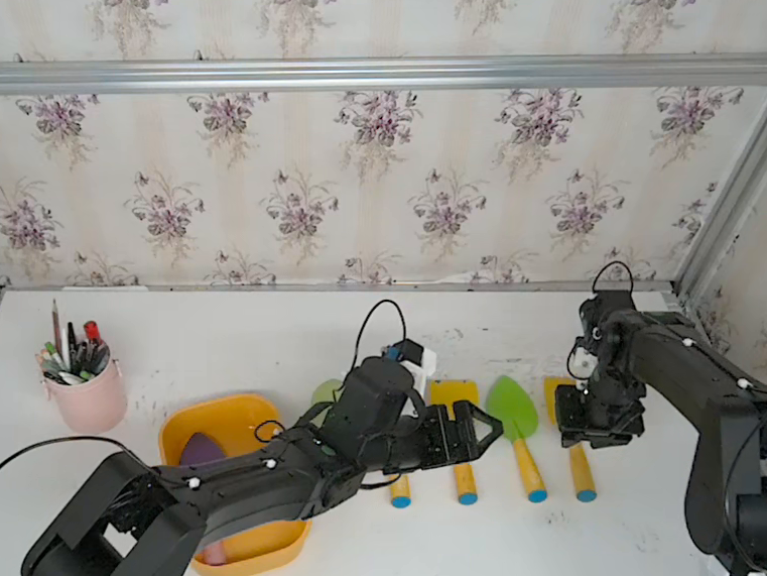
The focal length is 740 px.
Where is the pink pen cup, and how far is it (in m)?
(80, 375), 0.958 m
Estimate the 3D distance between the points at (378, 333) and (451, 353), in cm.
44.5
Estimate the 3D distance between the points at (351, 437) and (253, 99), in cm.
54.4
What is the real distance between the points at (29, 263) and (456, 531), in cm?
80.9
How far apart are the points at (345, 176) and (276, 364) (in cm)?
30.5
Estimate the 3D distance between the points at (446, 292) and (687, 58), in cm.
48.3
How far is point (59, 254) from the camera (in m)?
1.213
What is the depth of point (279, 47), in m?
0.972
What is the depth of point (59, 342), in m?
1.005
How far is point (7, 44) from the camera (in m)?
0.946
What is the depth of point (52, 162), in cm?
108.8
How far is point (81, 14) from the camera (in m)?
0.924
